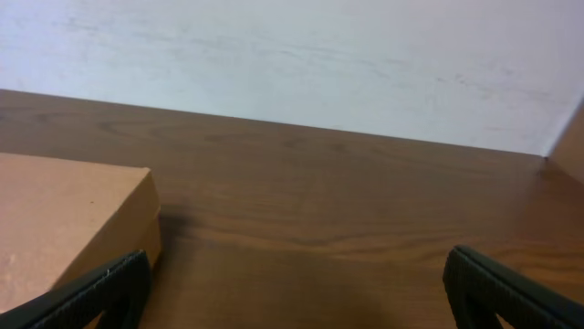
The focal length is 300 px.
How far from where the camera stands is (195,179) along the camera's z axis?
416 millimetres

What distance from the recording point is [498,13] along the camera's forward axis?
0.51 meters

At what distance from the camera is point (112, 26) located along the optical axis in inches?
20.17

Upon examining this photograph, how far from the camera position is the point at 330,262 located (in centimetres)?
31.7

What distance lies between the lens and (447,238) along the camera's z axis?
37.1 cm

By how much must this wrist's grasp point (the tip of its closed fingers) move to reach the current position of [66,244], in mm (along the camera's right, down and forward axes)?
(-133, 14, 80)

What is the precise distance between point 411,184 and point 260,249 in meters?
0.28

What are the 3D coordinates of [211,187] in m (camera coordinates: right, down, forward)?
(-0.106, 0.034, 0.404)

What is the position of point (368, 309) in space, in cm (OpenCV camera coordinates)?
(7.3, 13.6, 27.4)

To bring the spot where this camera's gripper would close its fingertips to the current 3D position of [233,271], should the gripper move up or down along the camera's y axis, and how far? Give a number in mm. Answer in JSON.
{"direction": "down", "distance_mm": 72}

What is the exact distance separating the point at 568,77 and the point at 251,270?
687 millimetres

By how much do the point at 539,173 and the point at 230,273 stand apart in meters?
0.62

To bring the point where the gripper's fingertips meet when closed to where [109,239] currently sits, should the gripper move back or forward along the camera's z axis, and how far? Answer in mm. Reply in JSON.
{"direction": "forward", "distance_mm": 103}

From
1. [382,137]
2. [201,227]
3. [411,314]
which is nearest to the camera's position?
[411,314]

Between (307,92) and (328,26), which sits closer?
(328,26)

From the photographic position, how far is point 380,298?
28.5 centimetres

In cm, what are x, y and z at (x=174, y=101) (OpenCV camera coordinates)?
(-22.7, -12.1, 58.5)

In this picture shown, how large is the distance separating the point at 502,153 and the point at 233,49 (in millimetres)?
591

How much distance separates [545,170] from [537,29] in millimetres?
268

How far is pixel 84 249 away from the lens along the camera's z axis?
0.17m

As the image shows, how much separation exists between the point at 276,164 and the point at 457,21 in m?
0.41

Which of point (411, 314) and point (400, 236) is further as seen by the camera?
point (400, 236)

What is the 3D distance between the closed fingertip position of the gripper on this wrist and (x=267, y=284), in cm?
20.8

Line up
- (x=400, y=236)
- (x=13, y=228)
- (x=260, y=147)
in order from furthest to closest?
1. (x=260, y=147)
2. (x=400, y=236)
3. (x=13, y=228)

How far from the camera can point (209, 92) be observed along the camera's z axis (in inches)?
22.57

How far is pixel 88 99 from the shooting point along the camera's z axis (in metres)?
0.59

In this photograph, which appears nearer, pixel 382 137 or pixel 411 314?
pixel 411 314
